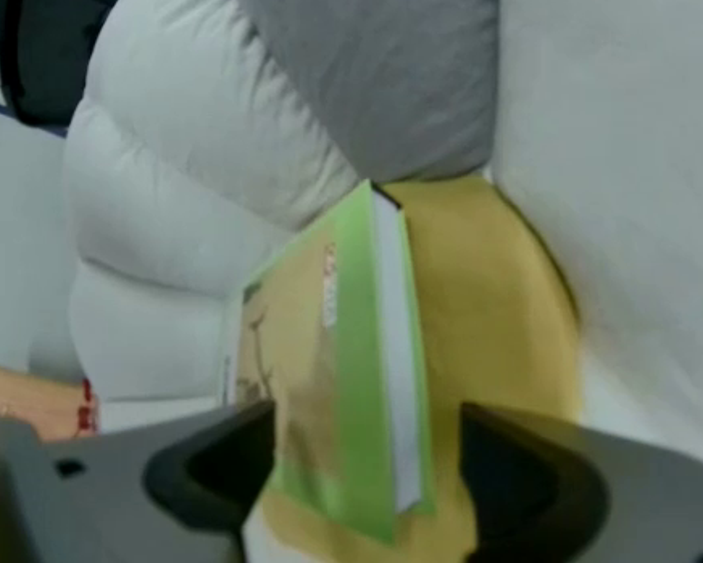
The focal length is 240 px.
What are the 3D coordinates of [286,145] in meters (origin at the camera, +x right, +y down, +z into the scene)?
(-0.058, -0.119, 0.196)

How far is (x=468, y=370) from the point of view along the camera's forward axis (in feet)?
0.34

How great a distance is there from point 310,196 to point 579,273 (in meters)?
0.23

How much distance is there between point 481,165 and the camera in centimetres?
14.4

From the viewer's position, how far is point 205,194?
0.732 ft

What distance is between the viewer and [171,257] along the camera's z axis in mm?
243

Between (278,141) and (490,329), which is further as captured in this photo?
(278,141)

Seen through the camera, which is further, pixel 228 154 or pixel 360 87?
pixel 228 154

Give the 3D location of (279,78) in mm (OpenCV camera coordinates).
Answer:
(-57, -160, 156)

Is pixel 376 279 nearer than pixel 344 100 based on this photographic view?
Yes

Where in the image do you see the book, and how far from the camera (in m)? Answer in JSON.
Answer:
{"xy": [337, 365], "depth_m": 0.097}

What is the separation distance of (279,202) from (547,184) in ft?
0.73

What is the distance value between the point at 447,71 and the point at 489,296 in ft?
0.42

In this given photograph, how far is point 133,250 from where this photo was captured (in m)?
0.23

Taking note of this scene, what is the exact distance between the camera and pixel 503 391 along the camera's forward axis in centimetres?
9.2

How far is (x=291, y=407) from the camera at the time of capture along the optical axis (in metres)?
0.11

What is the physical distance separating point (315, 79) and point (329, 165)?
0.259 ft

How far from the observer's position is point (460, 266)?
0.12m
